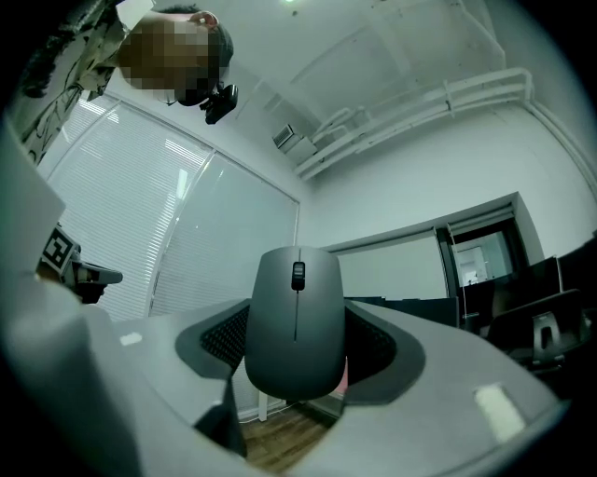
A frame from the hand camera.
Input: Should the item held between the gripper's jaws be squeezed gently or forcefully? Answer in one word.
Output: Gently
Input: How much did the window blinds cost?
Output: Can't tell from the photo.
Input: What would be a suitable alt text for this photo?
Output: A fisheye view of a grey computer mouse held between gripper jaws in an office-like room.
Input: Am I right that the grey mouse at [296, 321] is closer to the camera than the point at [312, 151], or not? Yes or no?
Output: yes
